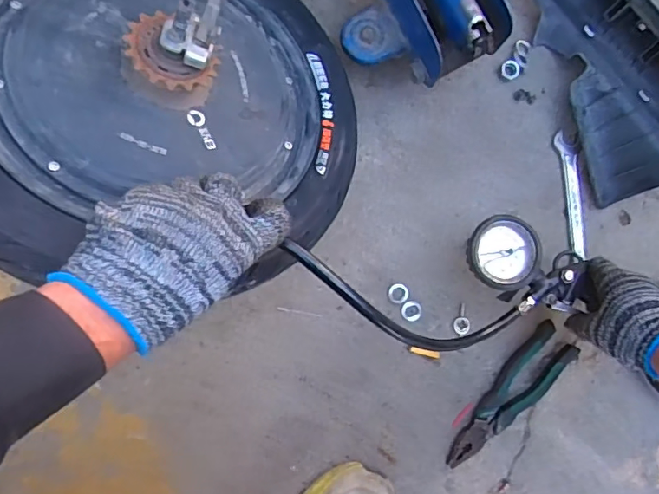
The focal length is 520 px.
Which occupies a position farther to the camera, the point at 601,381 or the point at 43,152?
the point at 601,381

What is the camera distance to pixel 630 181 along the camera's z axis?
545mm

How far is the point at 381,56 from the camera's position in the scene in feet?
1.682

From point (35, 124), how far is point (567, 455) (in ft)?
2.044

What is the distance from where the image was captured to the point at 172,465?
22.40 inches

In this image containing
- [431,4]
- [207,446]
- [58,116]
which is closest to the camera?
[58,116]

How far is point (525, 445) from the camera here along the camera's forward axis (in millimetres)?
588

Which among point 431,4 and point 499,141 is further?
point 499,141

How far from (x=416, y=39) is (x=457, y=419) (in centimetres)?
40.9

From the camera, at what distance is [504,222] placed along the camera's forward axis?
49.6 centimetres

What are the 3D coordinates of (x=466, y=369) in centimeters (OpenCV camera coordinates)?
(15.8, 14.0, 58.0)

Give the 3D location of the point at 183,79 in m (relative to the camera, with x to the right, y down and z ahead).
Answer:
(-0.107, -0.124, 0.394)

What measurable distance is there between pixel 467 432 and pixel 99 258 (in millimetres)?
437

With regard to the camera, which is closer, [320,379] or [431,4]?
[431,4]

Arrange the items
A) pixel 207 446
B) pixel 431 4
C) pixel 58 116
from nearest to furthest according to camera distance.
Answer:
pixel 58 116 → pixel 431 4 → pixel 207 446

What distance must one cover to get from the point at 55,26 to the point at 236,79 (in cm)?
13.1

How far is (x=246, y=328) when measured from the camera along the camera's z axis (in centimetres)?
56.7

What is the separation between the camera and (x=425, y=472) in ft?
1.908

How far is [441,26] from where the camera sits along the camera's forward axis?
1.489ft

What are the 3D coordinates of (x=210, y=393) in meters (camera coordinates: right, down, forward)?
(-0.124, 0.155, 0.567)

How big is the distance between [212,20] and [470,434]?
48.6 centimetres

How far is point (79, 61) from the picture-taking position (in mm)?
396

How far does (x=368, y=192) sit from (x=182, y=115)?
22.4cm
